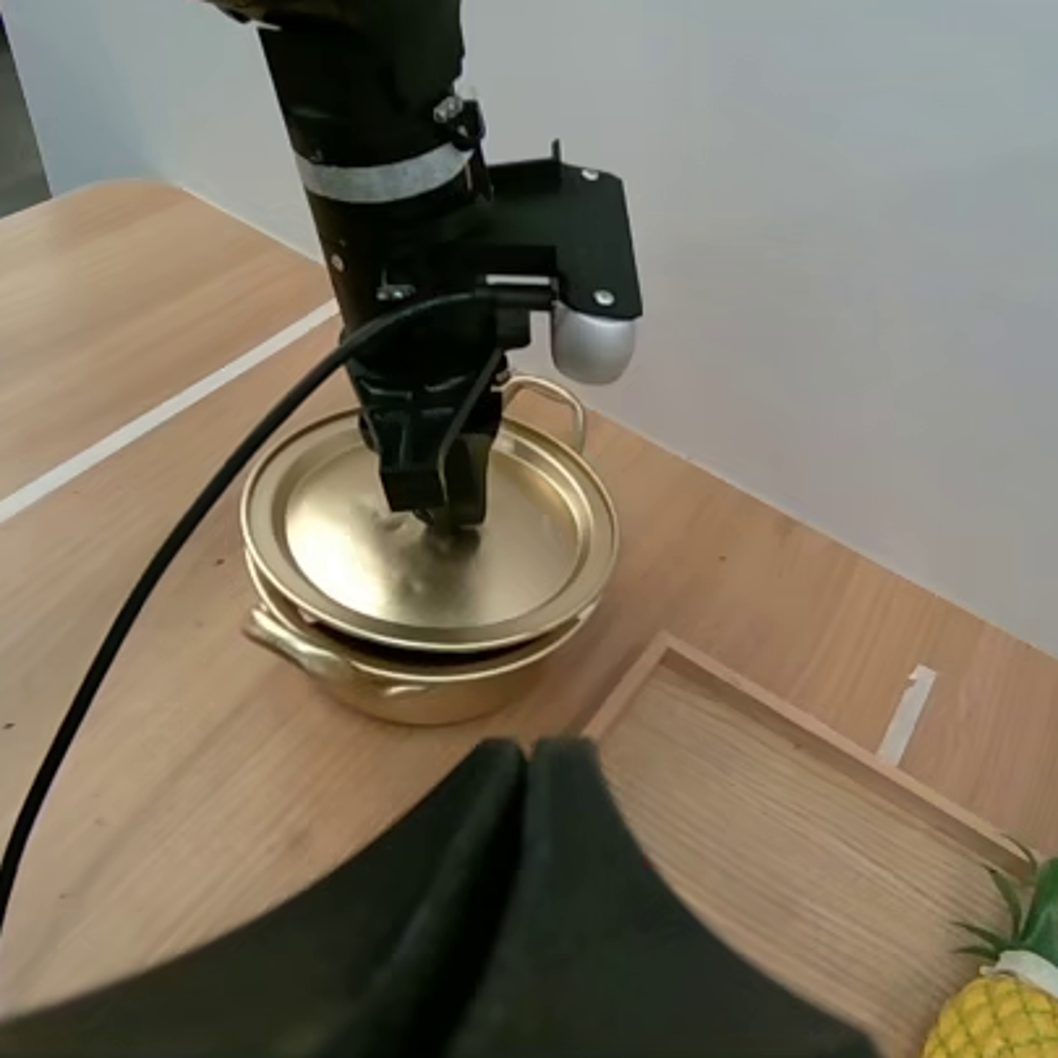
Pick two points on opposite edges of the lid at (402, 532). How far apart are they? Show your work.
True size ≈ 16.8 cm
Edges: (243, 527), (616, 540)
Apparent size = √((616 − 243)² + (540 − 527)²) = 373 px
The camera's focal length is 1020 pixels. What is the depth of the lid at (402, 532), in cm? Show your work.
Depth = focal length × true size / apparent size = 1020 × 16.8 / 373 = 45.9 cm
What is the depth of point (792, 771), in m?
0.491
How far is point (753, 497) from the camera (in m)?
0.637
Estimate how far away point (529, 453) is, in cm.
51.8
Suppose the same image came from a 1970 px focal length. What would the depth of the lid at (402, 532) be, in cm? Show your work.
Depth = focal length × true size / apparent size = 1970 × 16.8 / 373 = 88.7 cm
